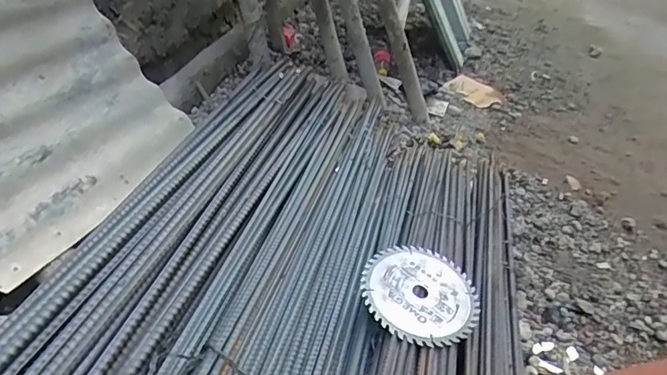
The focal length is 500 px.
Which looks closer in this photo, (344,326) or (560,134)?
(344,326)

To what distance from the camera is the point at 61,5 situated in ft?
2.897

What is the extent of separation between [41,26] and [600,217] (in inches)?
43.27

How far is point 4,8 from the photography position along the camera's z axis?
80.0 cm

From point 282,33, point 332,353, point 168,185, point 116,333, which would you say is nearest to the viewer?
point 116,333

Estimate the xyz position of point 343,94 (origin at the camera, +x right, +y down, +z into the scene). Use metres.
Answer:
(0.021, -0.205, 1.114)

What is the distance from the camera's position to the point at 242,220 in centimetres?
84.9

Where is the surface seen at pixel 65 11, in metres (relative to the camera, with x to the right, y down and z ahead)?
(-0.471, -0.311, 0.887)

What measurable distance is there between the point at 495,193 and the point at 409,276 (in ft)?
0.934

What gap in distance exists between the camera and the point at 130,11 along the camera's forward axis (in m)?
1.329

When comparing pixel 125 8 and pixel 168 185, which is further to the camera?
pixel 125 8

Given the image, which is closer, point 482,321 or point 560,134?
point 482,321

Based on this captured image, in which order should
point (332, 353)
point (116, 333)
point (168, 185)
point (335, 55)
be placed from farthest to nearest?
point (335, 55)
point (168, 185)
point (332, 353)
point (116, 333)

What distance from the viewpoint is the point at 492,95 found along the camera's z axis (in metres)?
1.308

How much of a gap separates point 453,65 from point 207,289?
0.995 m

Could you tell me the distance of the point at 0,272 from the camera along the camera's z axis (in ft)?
2.377

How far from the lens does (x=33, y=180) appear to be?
0.791 meters

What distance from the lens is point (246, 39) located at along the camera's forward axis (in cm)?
122.7

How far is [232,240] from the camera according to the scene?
0.815 m

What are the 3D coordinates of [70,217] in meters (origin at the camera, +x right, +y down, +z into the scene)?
(-0.425, 0.049, 0.815)

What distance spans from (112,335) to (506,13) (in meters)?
1.388

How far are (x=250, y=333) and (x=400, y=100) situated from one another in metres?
0.812

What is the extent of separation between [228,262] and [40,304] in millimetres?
257
